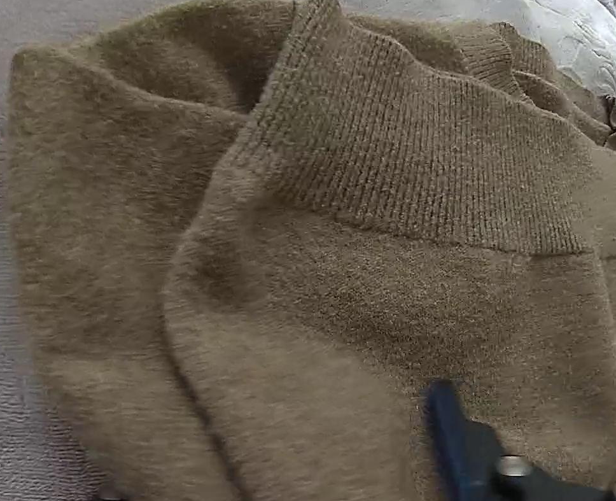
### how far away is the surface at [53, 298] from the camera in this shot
7.9 centimetres

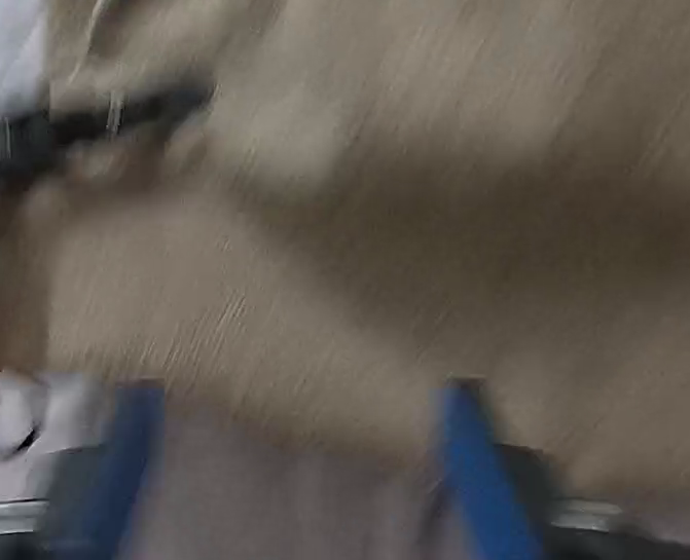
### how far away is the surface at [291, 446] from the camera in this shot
18.4 centimetres

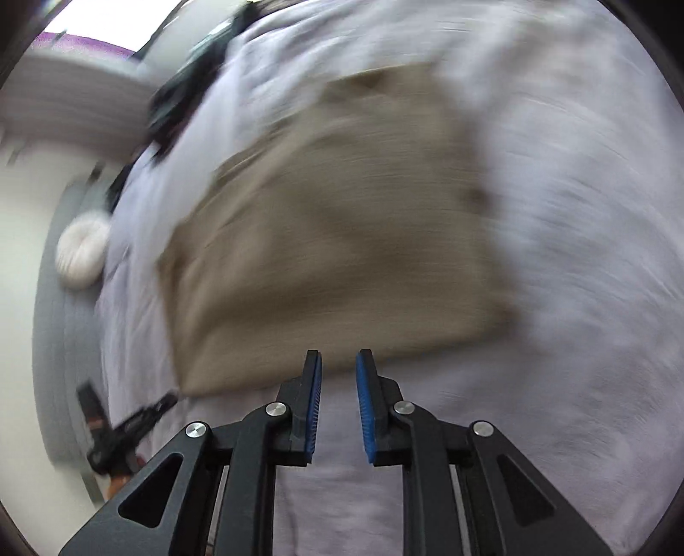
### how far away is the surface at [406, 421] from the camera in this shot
7.1 centimetres

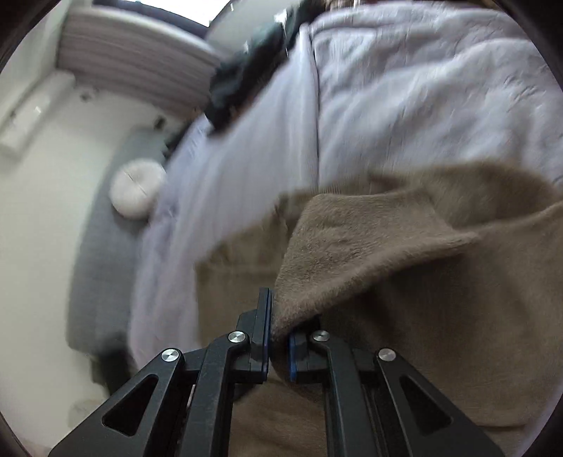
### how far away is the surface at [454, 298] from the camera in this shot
9.7 centimetres

